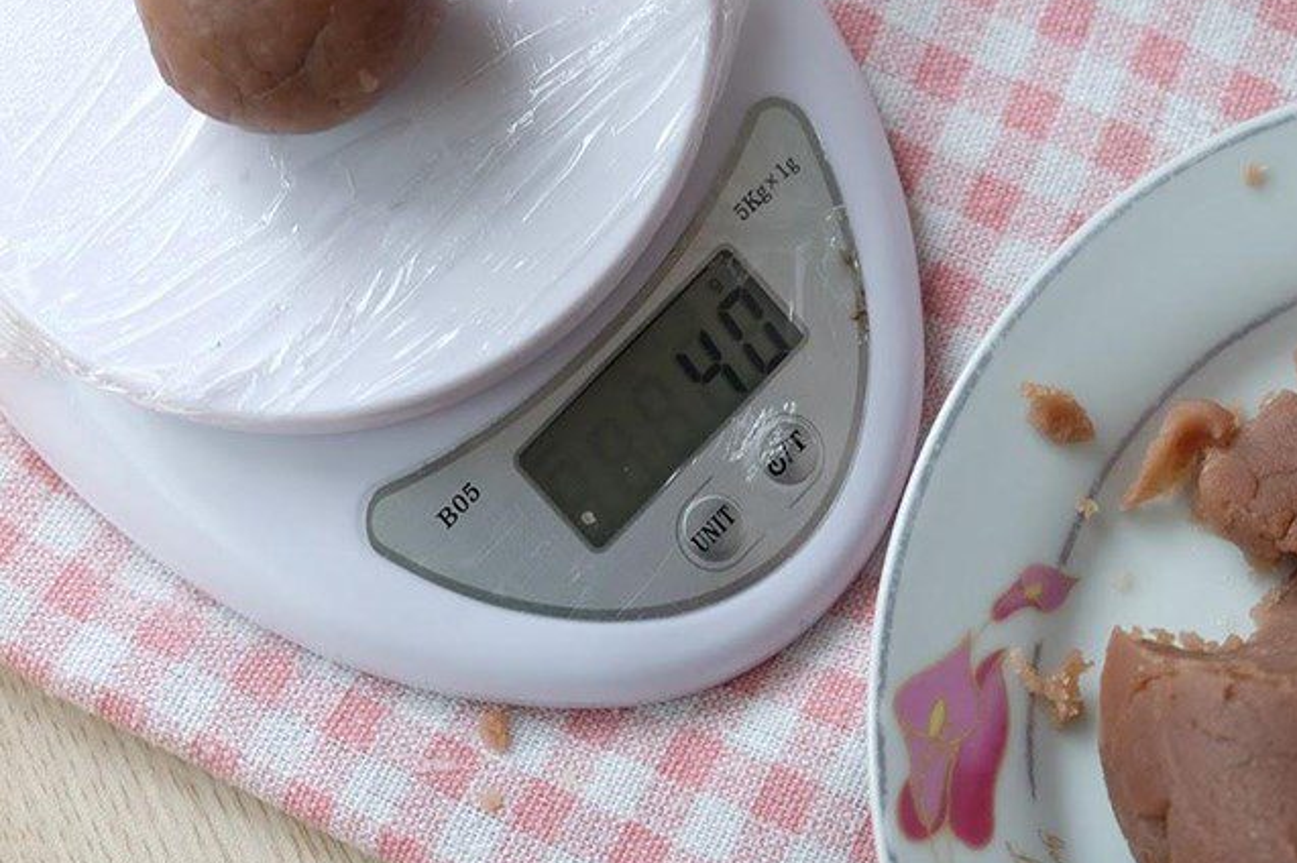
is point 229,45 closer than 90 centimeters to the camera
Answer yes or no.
Yes
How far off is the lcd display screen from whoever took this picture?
About 42.8 centimeters
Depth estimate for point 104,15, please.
About 40.8 centimeters
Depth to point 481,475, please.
About 42.0 centimeters
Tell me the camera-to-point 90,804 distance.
About 44.1 centimeters
